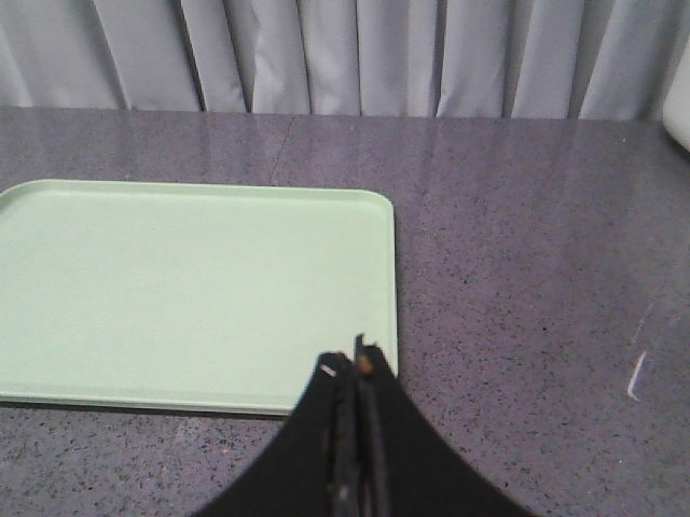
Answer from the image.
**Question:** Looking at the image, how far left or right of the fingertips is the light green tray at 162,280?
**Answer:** Left 14.6 cm.

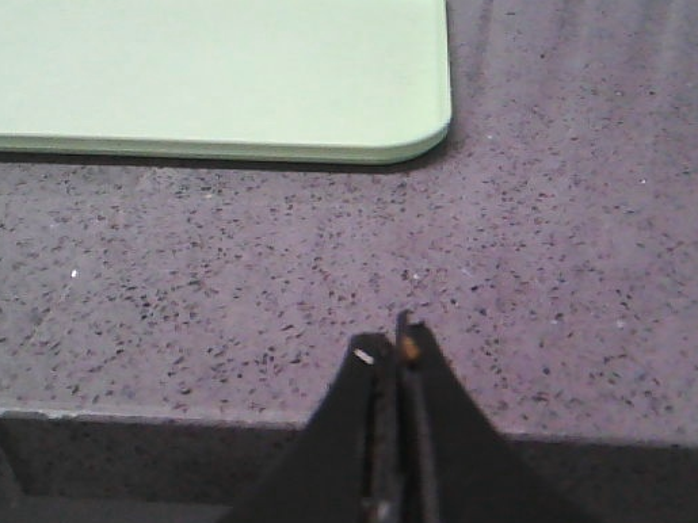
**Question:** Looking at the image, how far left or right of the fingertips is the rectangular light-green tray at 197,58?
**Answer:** Left 10.9 cm.

